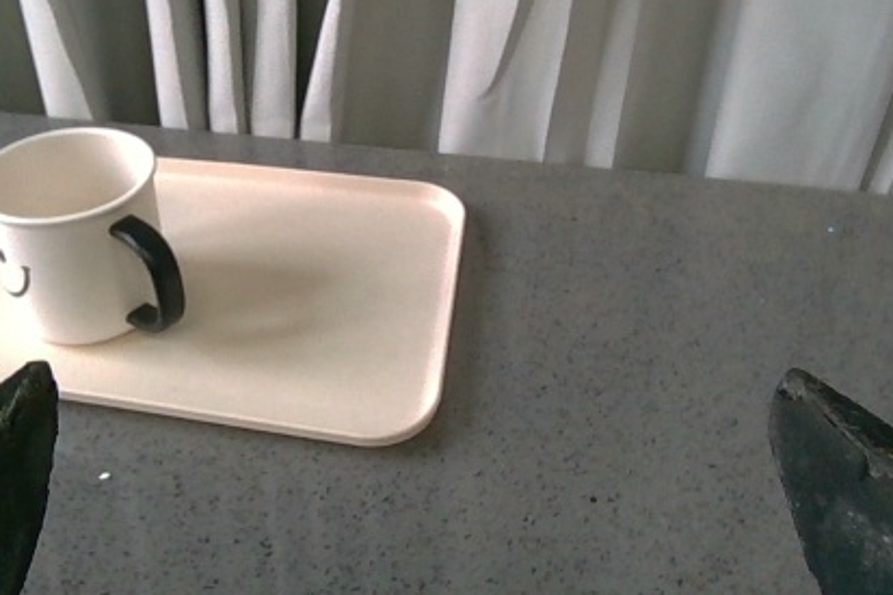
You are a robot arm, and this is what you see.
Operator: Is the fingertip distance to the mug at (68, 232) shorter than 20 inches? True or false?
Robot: true
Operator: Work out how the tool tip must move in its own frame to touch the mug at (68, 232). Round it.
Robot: The fingertips will meet the mug at (68, 232) after a gripper-frame move of 0.14 metres left, 0.15 metres down and 0.27 metres forward.
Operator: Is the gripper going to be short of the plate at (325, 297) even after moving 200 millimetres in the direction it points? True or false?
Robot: true
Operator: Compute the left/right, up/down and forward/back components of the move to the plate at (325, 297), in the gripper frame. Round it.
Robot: Shift 0.02 metres left, 0.23 metres down and 0.33 metres forward.
